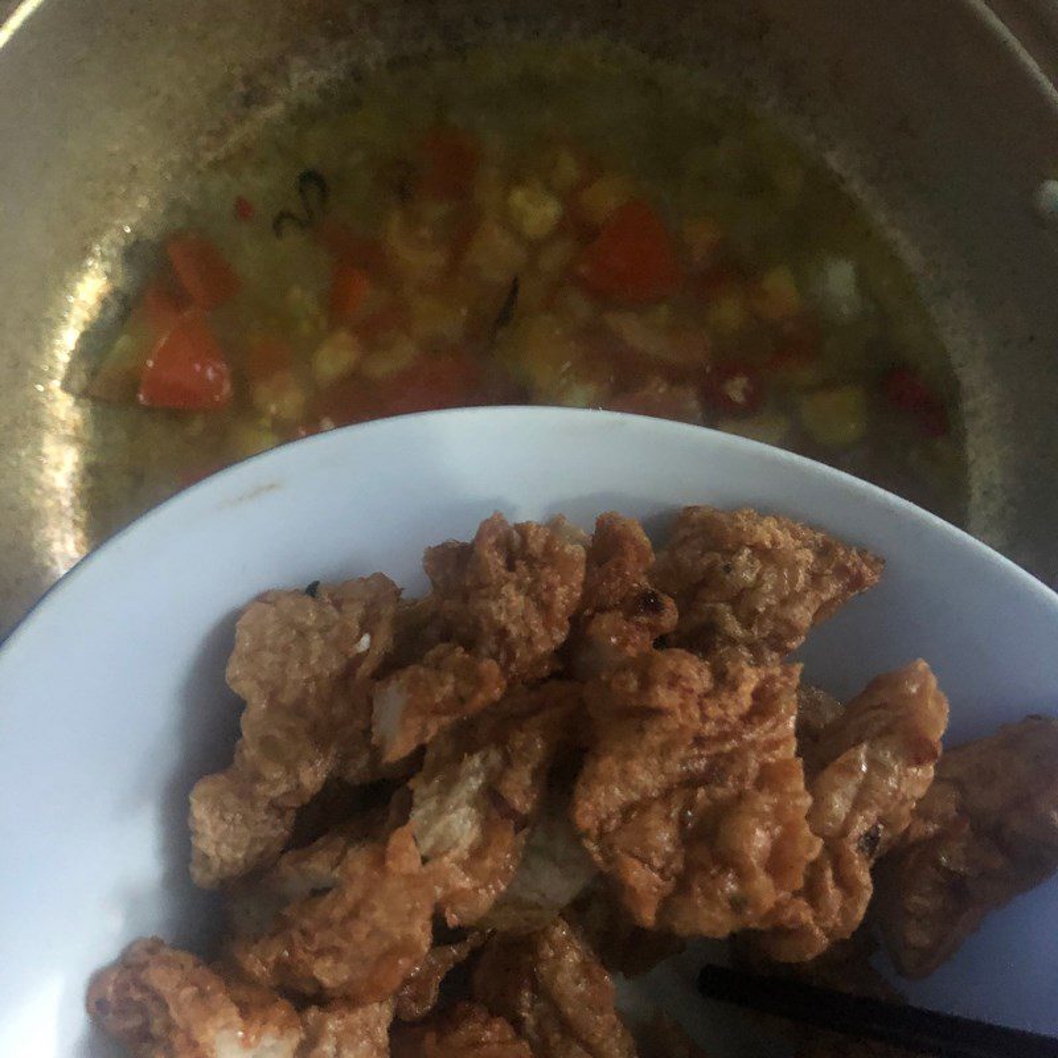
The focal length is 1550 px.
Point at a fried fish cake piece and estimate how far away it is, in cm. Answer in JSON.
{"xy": [291, 717], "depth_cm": 27.5}
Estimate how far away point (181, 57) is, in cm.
37.7
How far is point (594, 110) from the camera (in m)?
0.380
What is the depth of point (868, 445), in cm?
37.5
